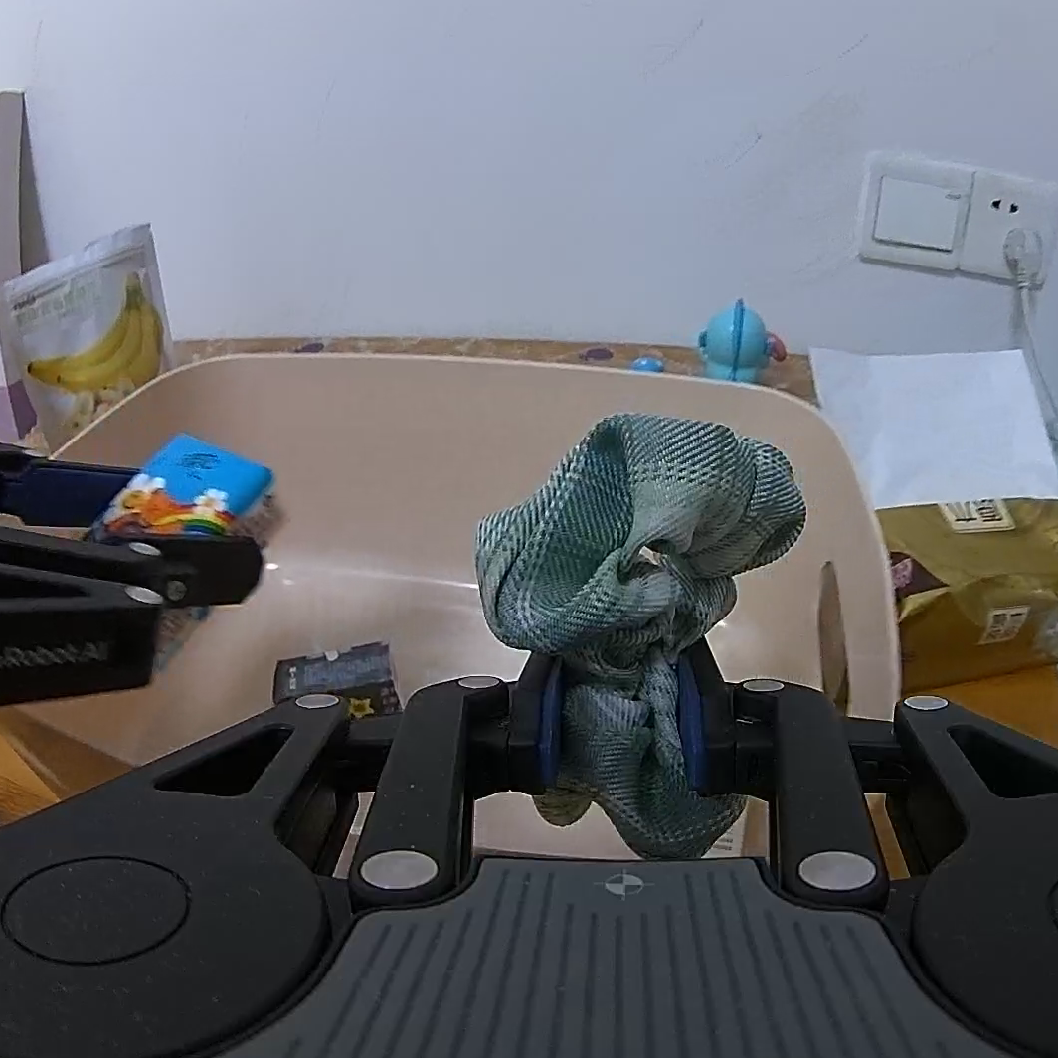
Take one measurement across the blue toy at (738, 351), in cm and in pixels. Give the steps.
Real size ≈ 5.2 cm
Edges: (709, 321), (760, 374)
Size in pixels = √((760 − 709)² + (374 − 321)²) = 74 px
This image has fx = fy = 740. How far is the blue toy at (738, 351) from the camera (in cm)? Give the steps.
Distance = focal length × real size ÷ size in pixels = 740 × 5.2 ÷ 74 = 52.0 cm
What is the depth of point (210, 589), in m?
0.161
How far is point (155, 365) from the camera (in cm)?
45.2
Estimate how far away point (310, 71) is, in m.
0.490
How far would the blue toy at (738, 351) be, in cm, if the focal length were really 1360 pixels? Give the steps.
Distance = focal length × real size ÷ size in pixels = 1360 × 5.2 ÷ 74 = 95.6 cm
